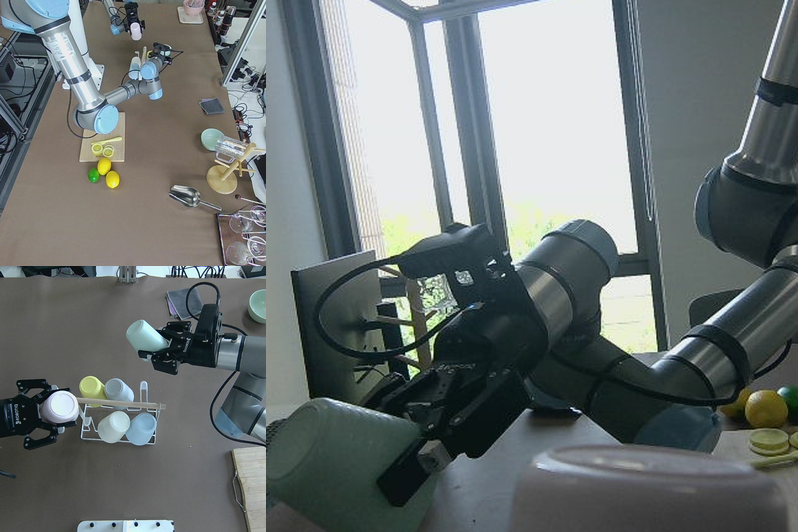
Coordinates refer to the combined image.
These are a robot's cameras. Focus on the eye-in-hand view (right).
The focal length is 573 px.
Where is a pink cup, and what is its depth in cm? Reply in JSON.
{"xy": [647, 513], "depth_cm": 8.9}
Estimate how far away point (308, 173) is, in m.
3.055
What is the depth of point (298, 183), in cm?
296.4
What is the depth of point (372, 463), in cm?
32.0
